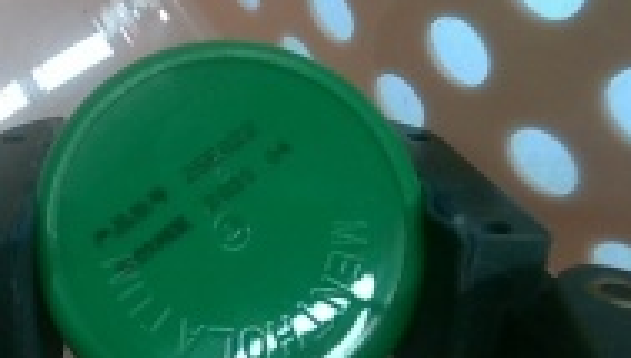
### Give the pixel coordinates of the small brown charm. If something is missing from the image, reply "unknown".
unknown

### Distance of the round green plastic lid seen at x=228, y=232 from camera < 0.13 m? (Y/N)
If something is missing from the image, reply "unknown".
Y.

